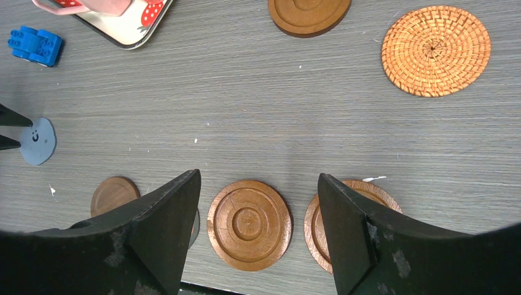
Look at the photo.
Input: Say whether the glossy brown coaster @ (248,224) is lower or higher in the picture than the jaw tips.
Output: Lower.
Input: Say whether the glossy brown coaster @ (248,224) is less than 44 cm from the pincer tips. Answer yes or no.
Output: Yes.
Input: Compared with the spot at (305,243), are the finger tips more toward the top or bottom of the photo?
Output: Top.
